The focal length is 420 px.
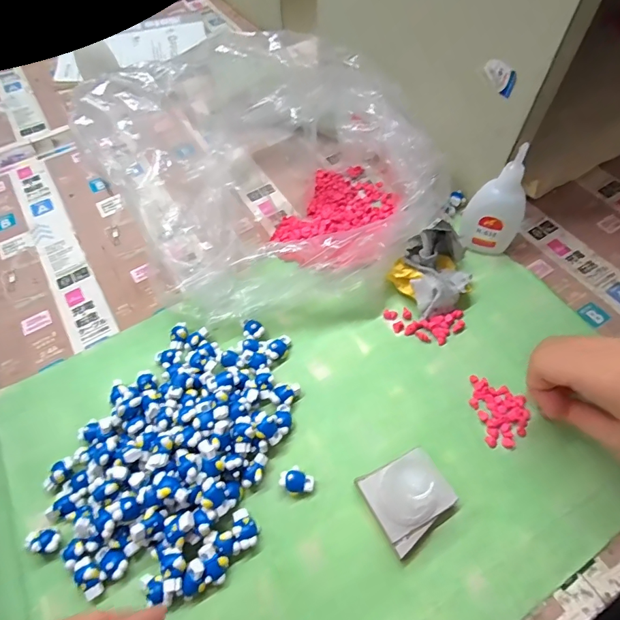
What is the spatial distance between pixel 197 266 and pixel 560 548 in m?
0.305

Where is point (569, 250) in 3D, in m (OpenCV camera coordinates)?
(0.230, -0.053, 0.374)

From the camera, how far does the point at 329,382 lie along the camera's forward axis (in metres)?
0.313

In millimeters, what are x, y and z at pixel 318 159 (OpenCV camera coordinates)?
(9, -160, 448)

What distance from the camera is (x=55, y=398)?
1.021 feet

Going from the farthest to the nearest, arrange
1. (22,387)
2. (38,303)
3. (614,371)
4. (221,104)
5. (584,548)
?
(221,104) > (38,303) > (22,387) > (584,548) > (614,371)

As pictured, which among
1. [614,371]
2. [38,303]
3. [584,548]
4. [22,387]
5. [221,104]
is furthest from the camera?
[221,104]

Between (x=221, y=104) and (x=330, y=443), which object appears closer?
(x=330, y=443)

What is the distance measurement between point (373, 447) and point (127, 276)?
254 millimetres

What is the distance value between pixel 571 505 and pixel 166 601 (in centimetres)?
25.0

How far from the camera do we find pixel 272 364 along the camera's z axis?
32.2 centimetres

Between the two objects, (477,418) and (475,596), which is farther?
(477,418)

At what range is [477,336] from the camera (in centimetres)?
33.1

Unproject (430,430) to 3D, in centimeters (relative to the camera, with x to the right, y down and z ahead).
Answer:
(8.3, 8.3, 29.1)

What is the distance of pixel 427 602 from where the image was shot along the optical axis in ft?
0.781

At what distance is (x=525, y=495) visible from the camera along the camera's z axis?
0.269m

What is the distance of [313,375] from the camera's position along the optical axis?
31.7 centimetres

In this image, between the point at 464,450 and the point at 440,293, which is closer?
the point at 464,450

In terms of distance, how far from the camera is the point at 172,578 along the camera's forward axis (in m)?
0.237

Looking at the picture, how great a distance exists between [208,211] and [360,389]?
0.206 m

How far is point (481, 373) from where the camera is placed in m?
0.313

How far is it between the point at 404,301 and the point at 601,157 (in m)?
0.277

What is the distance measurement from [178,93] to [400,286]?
0.384 meters
